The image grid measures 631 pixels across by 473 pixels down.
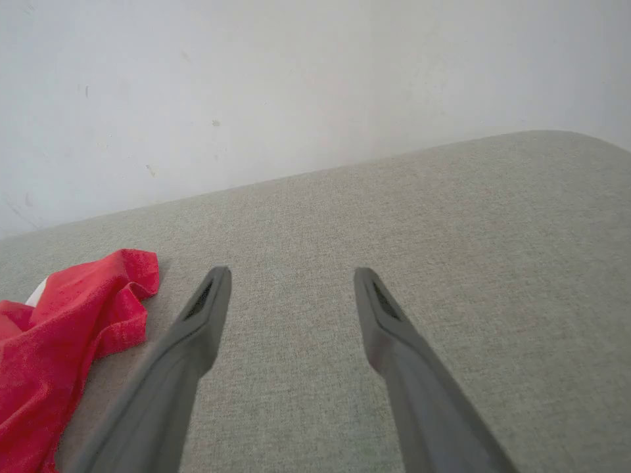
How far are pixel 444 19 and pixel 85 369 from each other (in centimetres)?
48.6

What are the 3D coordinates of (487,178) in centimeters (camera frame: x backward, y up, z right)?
(-29.7, 5.2, 15.2)

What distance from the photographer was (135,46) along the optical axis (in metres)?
0.374

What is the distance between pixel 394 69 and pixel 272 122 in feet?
0.565

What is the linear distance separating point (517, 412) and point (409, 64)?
40.3 centimetres

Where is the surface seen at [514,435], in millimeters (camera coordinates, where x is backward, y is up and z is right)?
(-133, -80, 80)

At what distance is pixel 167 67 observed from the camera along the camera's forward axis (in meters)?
0.392

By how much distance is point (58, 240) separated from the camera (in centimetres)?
33.5

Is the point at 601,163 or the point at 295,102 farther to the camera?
the point at 295,102

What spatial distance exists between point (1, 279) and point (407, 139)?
510 mm

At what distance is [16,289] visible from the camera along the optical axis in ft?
0.862

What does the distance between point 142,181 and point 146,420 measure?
1.660 ft

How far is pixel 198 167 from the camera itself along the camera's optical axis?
0.480 m

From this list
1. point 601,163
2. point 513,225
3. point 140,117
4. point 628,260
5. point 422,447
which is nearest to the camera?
point 422,447

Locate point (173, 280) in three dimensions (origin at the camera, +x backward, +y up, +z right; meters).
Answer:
(-0.238, -0.033, -0.108)

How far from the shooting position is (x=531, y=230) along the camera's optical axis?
232 millimetres

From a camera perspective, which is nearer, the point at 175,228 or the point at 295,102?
the point at 175,228

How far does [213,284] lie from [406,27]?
16.52 inches

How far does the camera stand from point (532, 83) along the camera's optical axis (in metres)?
0.443

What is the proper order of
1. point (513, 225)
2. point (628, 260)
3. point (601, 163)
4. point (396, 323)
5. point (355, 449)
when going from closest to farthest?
point (396, 323)
point (355, 449)
point (628, 260)
point (513, 225)
point (601, 163)

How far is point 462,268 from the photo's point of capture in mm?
209

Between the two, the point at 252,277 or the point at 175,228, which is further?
the point at 175,228

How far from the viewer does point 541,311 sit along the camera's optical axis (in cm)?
17.8
